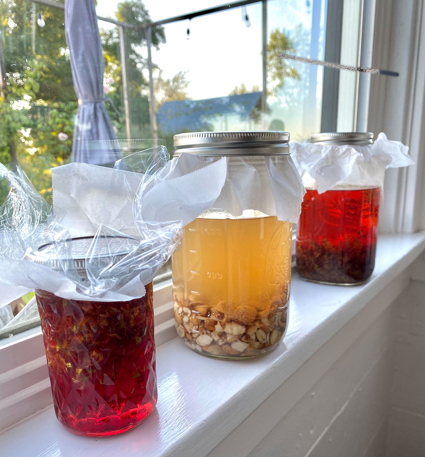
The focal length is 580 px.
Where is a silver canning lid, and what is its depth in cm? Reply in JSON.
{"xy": [232, 143], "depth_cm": 44.5}
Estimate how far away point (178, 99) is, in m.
0.62
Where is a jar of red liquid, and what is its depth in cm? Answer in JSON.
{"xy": [98, 353], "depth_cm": 38.4}
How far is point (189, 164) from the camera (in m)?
0.44
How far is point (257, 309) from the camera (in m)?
0.48
